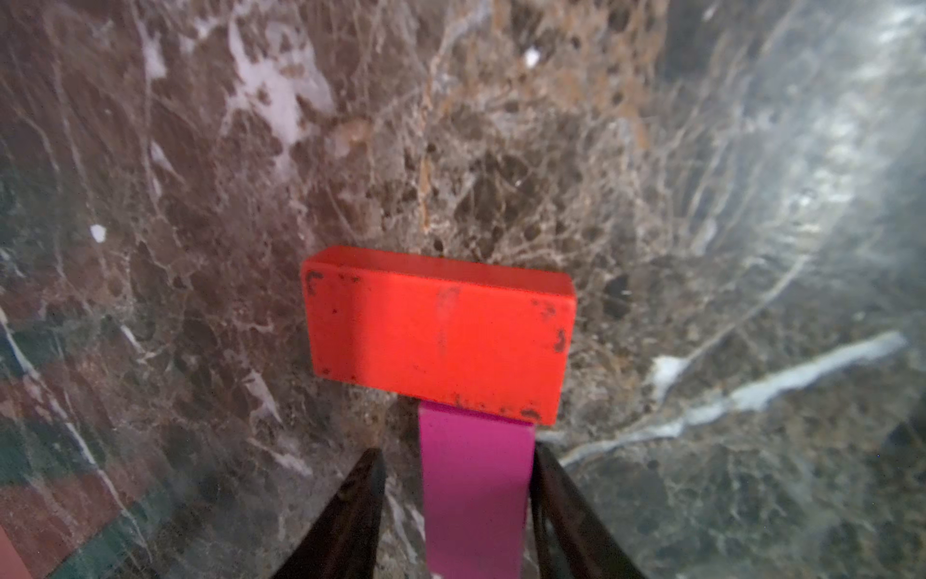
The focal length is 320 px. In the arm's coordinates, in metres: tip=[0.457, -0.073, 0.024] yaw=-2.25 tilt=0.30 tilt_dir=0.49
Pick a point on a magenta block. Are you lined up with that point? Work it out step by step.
Magenta block: pixel (477, 491)
Spot straight below the gripper: (455, 464)
Gap right in the picture ≈ 0.009 m
Gap up in the picture ≈ 0.003 m
Picture right, in the arm's axes = (cos(yaw), sin(yaw)) = (cos(-2.25), sin(-2.25)) = (-0.628, -0.778)
Picture up, in the arm's axes = (-sin(yaw), cos(yaw)) = (0.778, -0.628)
Move = gap right × picture right + gap up × picture up = 0.009 × (-0.628, -0.778) + 0.003 × (0.778, -0.628) = (-0.003, -0.009) m
Target = tip + move = (0.457, -0.073) + (-0.003, -0.009) = (0.454, -0.082) m
Length of the move = √((-0.003)² + (-0.009)²) = 0.009 m
Lined up (within 0.02 m)? 0.009 < 0.02, so yes
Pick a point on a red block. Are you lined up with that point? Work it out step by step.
Red block: pixel (436, 336)
Spot straight below the gripper: (455, 464)
Gap right in the picture ≈ -0.002 m
Gap up in the picture ≈ 0.044 m
Picture right, in the arm's axes = (cos(yaw), sin(yaw)) = (cos(-2.25), sin(-2.25)) = (-0.628, -0.778)
Picture up, in the arm's axes = (-sin(yaw), cos(yaw)) = (0.778, -0.628)
Move = gap right × picture right + gap up × picture up = -0.002 × (-0.628, -0.778) + 0.044 × (0.778, -0.628) = (0.035, -0.026) m
Target = tip + move = (0.457, -0.073) + (0.035, -0.026) = (0.492, -0.099) m
Length of the move = √(0.035² + (-0.026)²) = 0.044 m
Lined up (within 0.02 m)? 0.044 ≥ 0.02, so no
